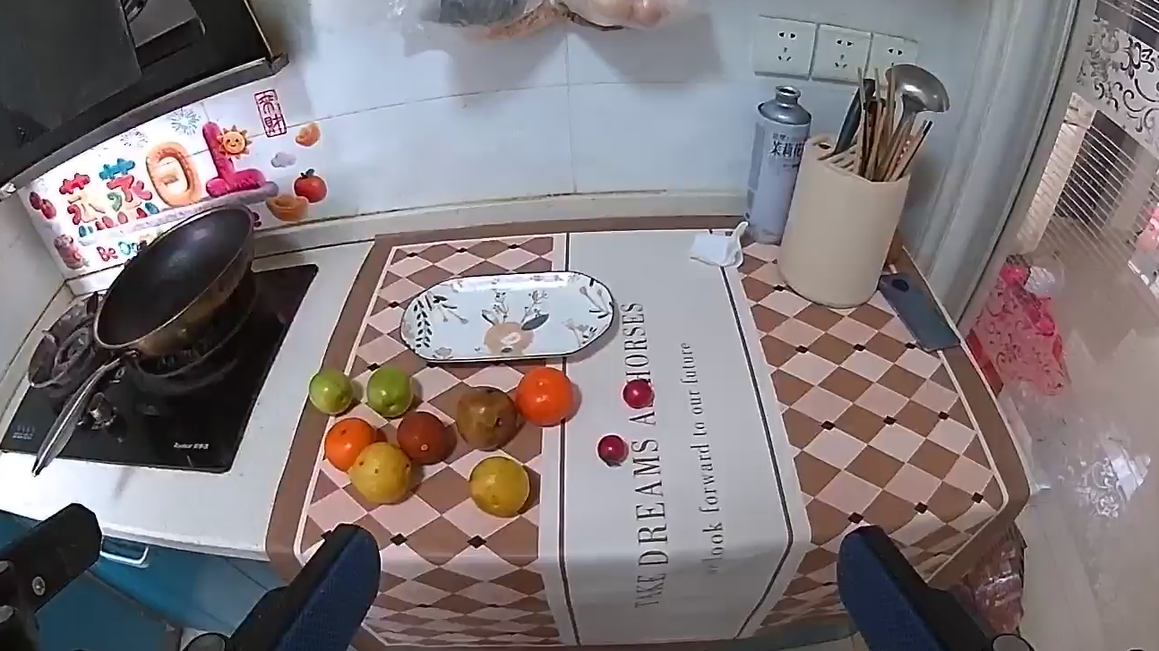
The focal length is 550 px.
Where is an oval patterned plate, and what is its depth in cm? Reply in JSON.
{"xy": [519, 314], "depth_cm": 72.0}
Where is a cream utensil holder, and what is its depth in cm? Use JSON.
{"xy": [842, 221], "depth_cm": 63.3}
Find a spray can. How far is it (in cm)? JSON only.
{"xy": [782, 124], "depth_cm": 67.8}
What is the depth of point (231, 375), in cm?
66.3
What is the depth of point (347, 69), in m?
0.651
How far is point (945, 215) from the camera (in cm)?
74.2
